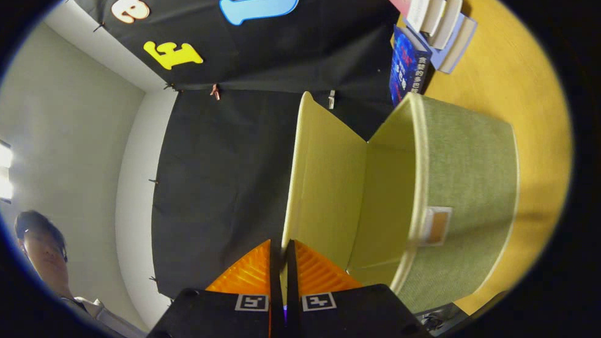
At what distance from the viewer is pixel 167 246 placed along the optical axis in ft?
3.467

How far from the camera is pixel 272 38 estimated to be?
683 mm

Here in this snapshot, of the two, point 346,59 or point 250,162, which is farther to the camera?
point 250,162

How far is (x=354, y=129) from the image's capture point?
0.926 meters

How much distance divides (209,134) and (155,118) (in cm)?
106.1

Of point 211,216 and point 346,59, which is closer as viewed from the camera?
point 346,59

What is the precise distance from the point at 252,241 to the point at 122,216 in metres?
1.761

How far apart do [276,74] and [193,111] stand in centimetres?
70.2

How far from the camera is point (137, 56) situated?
0.775 m

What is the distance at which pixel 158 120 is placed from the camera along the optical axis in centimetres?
158.1

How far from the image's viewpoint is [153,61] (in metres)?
0.864

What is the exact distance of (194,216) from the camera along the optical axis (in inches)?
42.14

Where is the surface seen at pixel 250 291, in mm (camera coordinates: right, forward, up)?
(-21, 74, -66)

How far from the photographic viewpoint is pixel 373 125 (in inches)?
35.34

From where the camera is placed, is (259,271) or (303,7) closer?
(259,271)

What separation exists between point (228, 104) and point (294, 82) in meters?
0.462

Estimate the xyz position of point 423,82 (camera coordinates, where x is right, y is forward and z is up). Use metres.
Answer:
(0.284, 0.352, 0.215)

